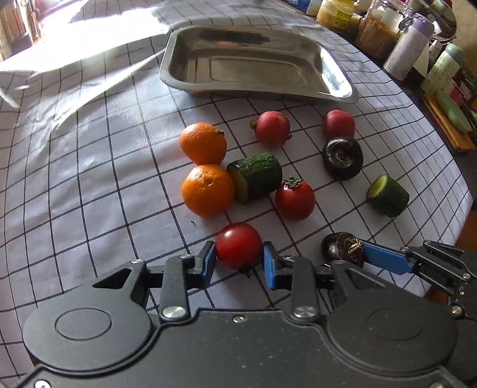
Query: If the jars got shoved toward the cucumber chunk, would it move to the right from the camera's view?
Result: No
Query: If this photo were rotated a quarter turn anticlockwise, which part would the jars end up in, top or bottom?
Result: Top
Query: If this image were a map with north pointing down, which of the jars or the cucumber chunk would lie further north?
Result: The cucumber chunk
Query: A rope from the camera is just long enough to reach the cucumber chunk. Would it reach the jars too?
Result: No
